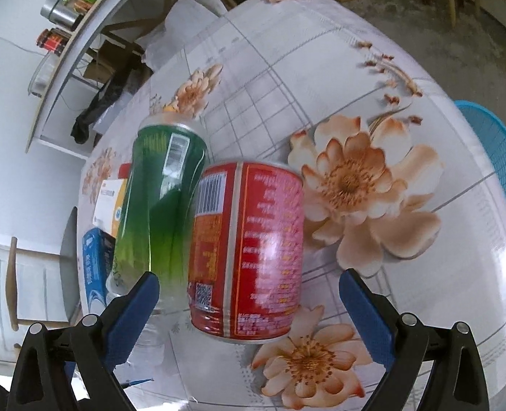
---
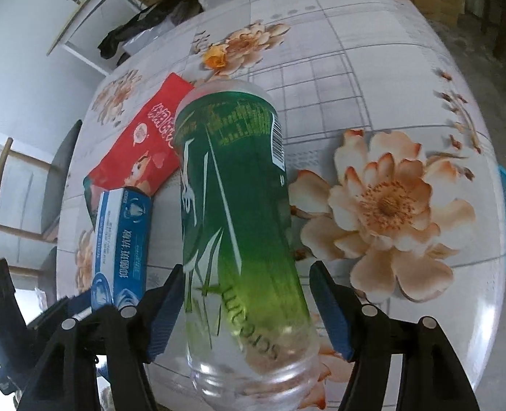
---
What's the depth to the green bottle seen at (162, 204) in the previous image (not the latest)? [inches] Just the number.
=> 6.3
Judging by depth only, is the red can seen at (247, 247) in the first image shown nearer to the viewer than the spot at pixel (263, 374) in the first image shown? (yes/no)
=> yes
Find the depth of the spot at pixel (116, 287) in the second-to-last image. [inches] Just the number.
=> 5.4
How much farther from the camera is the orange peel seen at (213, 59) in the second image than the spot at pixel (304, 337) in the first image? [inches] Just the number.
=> 3.6
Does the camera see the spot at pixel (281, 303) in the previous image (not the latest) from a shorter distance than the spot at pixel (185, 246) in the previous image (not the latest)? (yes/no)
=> yes
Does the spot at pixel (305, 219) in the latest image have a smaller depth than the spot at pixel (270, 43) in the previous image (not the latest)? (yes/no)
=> yes
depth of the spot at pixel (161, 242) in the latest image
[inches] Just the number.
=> 7.5
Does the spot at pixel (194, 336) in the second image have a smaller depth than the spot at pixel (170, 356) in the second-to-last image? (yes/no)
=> yes
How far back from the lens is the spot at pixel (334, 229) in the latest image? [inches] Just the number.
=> 5.3
